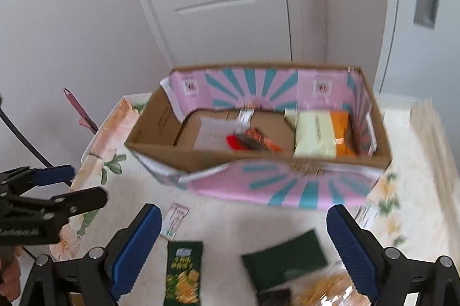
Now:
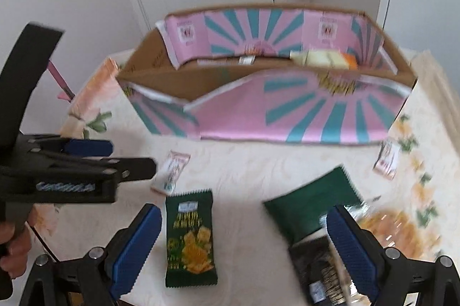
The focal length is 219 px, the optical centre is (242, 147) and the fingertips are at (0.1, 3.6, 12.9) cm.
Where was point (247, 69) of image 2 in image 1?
[228, 158]
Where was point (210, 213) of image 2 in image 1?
[200, 259]
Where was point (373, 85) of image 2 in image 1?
[341, 171]
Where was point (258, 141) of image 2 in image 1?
[245, 202]
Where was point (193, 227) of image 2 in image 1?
[186, 269]
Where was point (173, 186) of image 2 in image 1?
[174, 233]
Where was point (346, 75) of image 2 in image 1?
[314, 163]
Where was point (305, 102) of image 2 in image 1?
[280, 180]
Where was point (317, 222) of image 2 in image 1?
[282, 276]
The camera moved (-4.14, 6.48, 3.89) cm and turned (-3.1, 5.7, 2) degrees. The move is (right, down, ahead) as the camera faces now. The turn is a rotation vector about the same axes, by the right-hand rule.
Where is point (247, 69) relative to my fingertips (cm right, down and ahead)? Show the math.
In image 1: (228, 158)
Lens distortion: small
Without the rotation = (228, 158) rotated by (3.1, -5.7, -2) degrees = (206, 147)
Parallax in y = 147 - 69 = 78 px
Pixels from centre = 147 - 147 = 0 px
Depth = (focal length · move down - pixels from centre · move ahead) / parallax = (219 · 6.48 - 0 · 3.89) / 78 = (1419.12 - 0) / 78 = 1419.12 / 78 = 18.2 cm
Right of the camera ≈ 0.4 cm
Down from the camera ≈ -6.8 cm
From the fingertips = (right, down, depth) - fingertips = (0.4, -6.8, 18.2) - (0.1, 3.6, 12.9) = (0.3, -10.4, 5.3) cm
Would the fingertips close on that exact spot? no
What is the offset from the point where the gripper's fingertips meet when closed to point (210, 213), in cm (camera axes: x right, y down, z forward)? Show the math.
In image 1: (200, 259)
Lens distortion: too large to triangulate
Depth ≈ 20.7 cm
Right of the camera ≈ -3.2 cm
Down from the camera ≈ 6.4 cm
From the fingertips = (right, down, depth) - fingertips = (-3.2, 6.4, 20.7) - (0.1, 3.6, 12.9) = (-3.3, 2.8, 7.8) cm
Would the fingertips close on that exact spot? no
